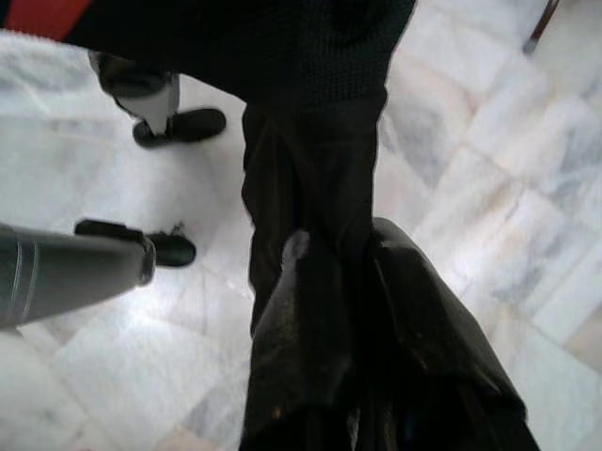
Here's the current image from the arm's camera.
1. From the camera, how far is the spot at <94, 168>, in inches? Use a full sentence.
From the look of it, the spot at <94, 168> is 30.7 in from the camera.
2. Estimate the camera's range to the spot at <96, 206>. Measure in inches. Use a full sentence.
The range from the camera to the spot at <96, 206> is 30.7 in.
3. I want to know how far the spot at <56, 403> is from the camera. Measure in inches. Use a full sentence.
The distance from the camera to the spot at <56, 403> is 30.6 in.
